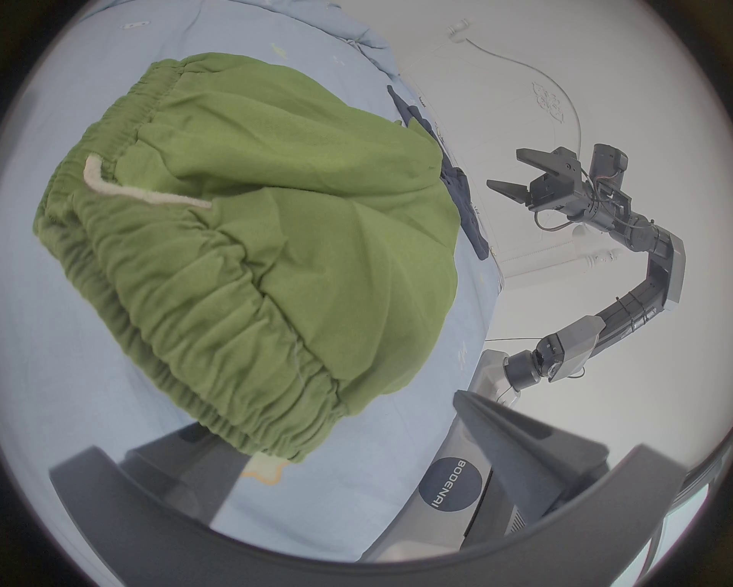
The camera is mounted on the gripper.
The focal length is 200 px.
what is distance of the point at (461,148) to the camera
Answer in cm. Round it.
The camera is 74 centimetres from the point at (461,148).
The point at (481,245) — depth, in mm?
Roughly 558 millimetres from the viewpoint.
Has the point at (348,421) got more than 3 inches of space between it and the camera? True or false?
true
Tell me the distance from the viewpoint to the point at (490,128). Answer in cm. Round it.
Roughly 63 centimetres from the viewpoint.
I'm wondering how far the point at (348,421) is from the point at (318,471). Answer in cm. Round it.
I get 4 centimetres.
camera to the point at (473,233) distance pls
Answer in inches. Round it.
The depth is 20 inches.
